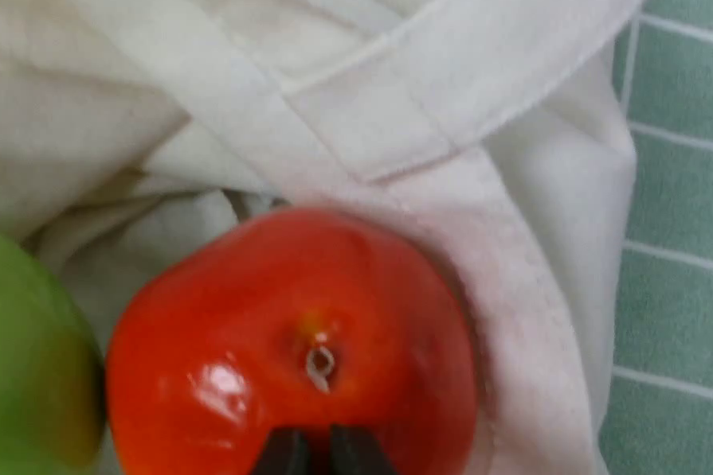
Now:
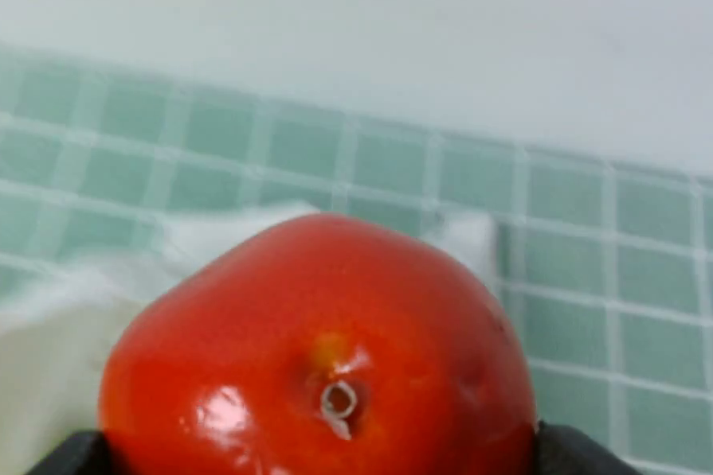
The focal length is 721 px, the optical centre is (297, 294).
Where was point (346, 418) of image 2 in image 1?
moved
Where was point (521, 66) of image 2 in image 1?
out of view
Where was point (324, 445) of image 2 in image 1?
moved
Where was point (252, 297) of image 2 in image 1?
moved
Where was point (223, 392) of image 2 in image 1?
moved
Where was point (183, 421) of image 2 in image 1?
moved
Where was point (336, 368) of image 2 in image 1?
moved
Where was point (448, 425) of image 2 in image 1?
on the gripper
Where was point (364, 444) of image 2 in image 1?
moved
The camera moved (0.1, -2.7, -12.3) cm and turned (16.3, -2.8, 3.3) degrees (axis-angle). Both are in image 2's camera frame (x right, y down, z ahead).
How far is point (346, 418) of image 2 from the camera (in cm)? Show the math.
Same point in image 1: it moved, so can't triangulate
Depth by eye: about 9.1 cm
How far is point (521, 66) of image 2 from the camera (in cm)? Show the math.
Same point in image 1: out of view, so can't triangulate
Depth by eye: about 36.3 cm
